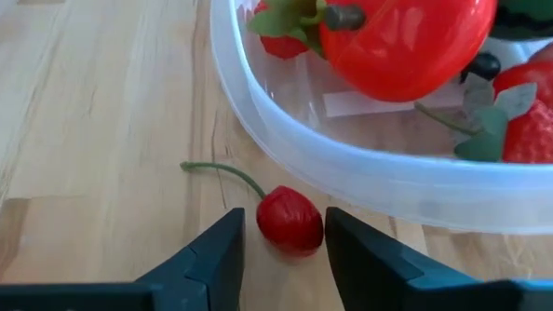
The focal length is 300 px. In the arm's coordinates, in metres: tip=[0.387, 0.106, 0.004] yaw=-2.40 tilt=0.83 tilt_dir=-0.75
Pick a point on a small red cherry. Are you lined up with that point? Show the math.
Small red cherry: pixel (289, 221)
Where the gripper would land if it went straight down: (288, 220)
Error right in the picture ≈ 0.000 m
Error up in the picture ≈ -0.003 m
Picture right, in the arm's axes = (cos(yaw), sin(yaw)) = (cos(-2.40), sin(-2.40)) = (-0.737, -0.675)
Picture up, in the arm's axes = (-sin(yaw), cos(yaw)) = (0.675, -0.737)
Move = error right × picture right + error up × picture up = 0.000 × (-0.737, -0.675) + (-0.003) × (0.675, -0.737) = (-0.002, 0.002) m
Goal = tip + move = (0.387, 0.106) + (-0.002, 0.002) = (0.385, 0.108) m
Length of the move = √((-0.002)² + 0.002²) = 0.003 m
Lined up (within 0.02 m)? 0.003 < 0.02, so yes
